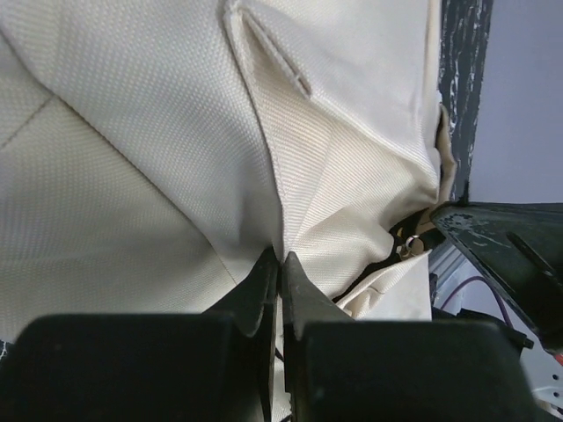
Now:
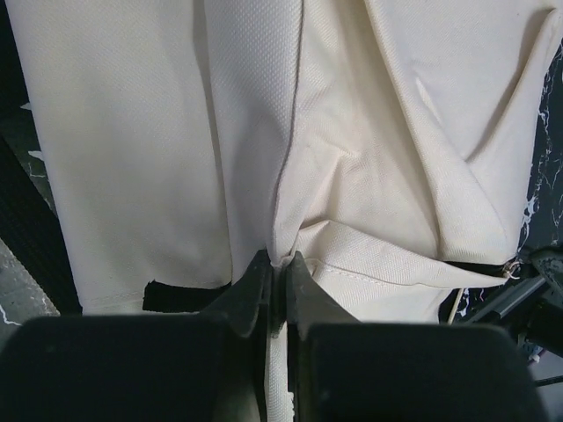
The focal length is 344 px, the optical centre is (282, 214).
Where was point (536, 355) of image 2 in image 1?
hidden
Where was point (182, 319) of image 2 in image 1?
on the gripper
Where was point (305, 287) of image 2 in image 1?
on the gripper
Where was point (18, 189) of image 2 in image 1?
out of view
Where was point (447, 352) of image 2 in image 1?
on the gripper
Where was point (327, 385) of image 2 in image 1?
on the gripper
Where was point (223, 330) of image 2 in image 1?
on the gripper
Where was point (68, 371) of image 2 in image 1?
on the gripper
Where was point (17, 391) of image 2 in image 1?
on the gripper
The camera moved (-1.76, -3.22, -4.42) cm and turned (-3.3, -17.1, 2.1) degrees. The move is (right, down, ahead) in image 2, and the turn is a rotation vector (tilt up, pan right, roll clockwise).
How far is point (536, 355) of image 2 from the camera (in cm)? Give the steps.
In image 1: hidden, so can't triangulate
Depth ≈ 53.1 cm
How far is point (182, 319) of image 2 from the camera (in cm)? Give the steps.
In image 1: it moves with the camera, so can't triangulate
Depth ≈ 3.5 cm
